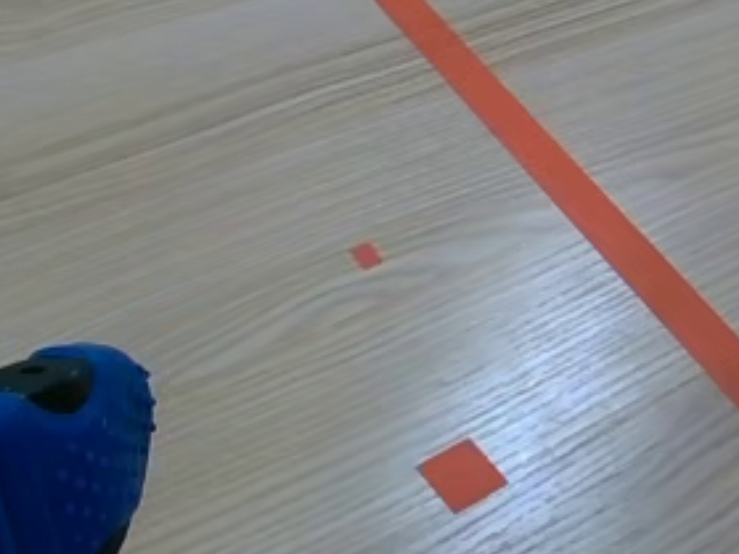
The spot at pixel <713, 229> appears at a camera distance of 0.352 meters.
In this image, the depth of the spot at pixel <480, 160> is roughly 0.368 meters.
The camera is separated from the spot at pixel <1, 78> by 0.385 meters.
